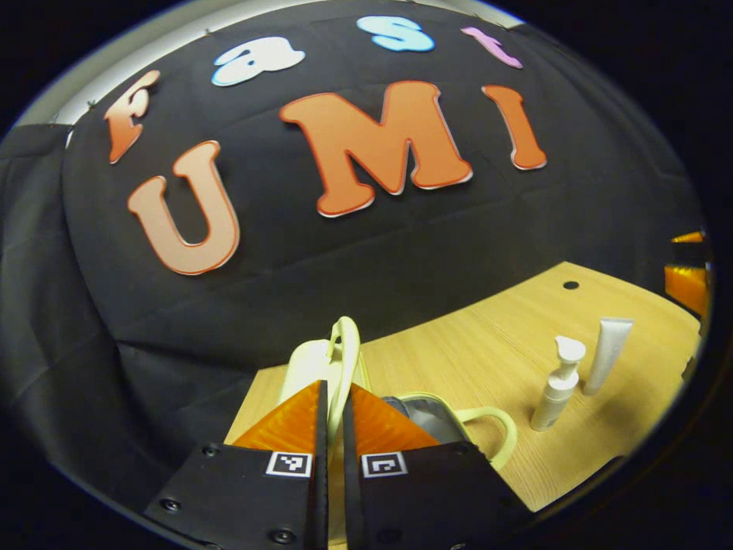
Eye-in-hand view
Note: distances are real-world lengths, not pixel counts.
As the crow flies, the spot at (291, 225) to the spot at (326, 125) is 26 cm.
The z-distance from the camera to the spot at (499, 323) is 54 cm.
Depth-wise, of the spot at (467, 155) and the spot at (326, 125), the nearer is the spot at (326, 125).
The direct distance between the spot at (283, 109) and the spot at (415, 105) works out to 29 cm.
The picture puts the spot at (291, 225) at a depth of 50 cm.
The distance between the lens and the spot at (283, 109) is 39 cm.
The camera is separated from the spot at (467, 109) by 45 cm.
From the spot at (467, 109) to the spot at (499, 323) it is 60 cm.
